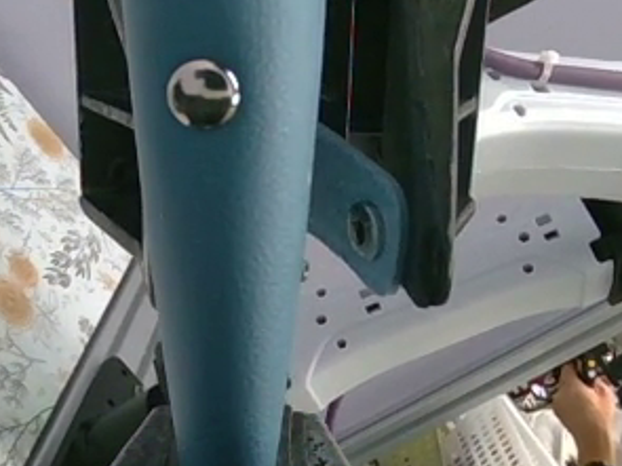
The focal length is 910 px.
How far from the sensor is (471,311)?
0.506 m

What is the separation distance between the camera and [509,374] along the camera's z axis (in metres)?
0.859

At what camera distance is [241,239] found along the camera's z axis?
0.094 metres

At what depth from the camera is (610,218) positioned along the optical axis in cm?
49.8

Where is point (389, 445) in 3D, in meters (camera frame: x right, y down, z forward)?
(0.075, 0.211, 0.888)

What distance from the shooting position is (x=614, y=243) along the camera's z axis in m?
0.493

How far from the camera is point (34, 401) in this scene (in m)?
0.559

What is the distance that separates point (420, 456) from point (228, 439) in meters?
0.883

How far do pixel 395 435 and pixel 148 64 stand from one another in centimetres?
83.2

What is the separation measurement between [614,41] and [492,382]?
32.0 cm

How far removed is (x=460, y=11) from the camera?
6.69 inches

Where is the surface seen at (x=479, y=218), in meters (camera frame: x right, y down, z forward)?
(0.092, -0.007, 0.514)

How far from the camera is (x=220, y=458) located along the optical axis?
0.346 ft

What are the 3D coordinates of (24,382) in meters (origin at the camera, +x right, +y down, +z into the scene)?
(-0.183, 0.095, 0.560)

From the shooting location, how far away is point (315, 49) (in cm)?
9.1

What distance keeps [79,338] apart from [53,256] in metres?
0.072

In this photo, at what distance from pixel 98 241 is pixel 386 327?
333 mm
